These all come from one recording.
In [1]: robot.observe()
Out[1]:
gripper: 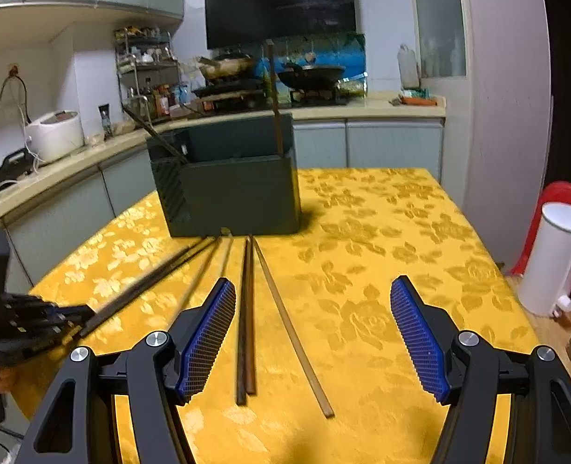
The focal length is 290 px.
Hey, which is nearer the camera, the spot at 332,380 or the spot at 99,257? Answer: The spot at 332,380.
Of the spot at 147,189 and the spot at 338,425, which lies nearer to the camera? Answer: The spot at 338,425.
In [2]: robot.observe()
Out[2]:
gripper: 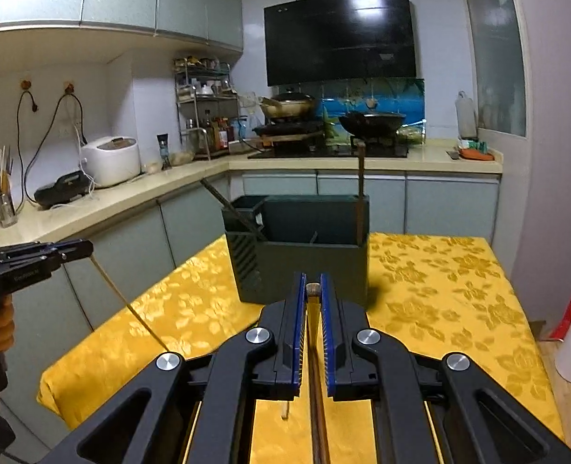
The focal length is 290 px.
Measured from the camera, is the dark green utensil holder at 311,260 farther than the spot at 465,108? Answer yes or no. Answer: No.
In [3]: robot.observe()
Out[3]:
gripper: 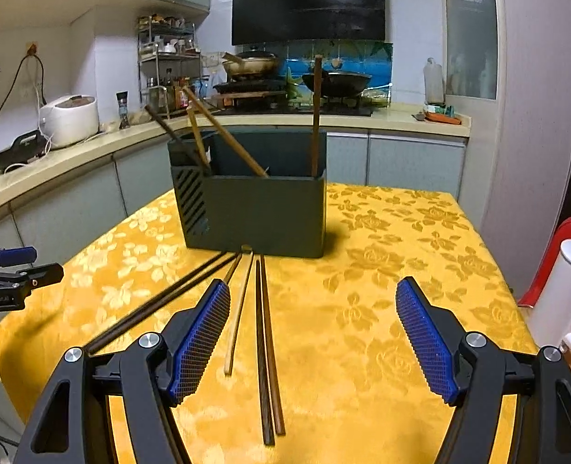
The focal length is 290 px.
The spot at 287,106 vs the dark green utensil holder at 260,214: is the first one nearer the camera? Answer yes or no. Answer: No.
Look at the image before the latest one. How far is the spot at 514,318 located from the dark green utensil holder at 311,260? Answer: 32.4 cm.
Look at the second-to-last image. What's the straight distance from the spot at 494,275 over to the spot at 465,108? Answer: 114.4 cm.
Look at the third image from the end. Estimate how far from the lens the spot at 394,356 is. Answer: 20.7 cm.
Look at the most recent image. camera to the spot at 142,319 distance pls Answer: 28.6 cm.
